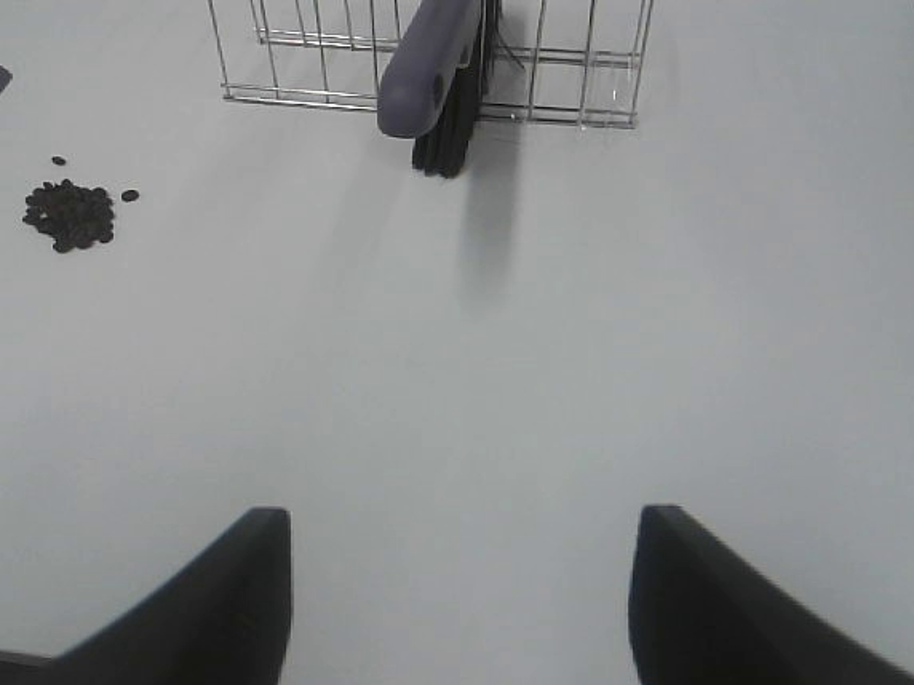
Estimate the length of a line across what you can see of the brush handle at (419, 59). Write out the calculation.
Physical size: about 2.9 cm
Opposite edges: (398, 48), (453, 78)
Size in the image = sqrt((453 - 398)^2 + (78 - 48)^2) = 63 px
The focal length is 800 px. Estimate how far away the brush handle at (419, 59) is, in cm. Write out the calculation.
Distance from the camera = focal length * physical size / size in the image = 800 * 2.9 / 63 = 36.8 cm
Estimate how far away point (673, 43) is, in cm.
63.5
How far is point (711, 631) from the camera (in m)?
0.096
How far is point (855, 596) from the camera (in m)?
0.355
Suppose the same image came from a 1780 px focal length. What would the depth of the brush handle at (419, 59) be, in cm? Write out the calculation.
Distance from the camera = focal length * physical size / size in the image = 1780 * 2.9 / 63 = 81.9 cm
